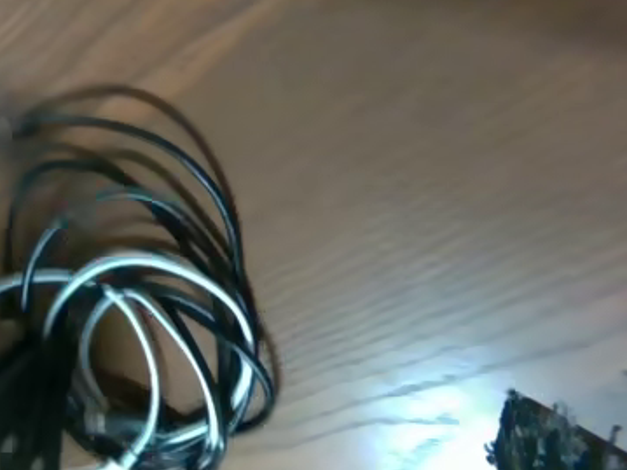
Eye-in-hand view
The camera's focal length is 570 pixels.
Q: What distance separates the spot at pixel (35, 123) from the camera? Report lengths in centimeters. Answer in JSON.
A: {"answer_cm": 28.0}
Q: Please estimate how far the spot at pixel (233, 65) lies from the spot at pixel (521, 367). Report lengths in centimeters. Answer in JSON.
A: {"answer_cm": 16.9}
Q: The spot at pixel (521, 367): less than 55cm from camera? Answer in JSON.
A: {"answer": true}
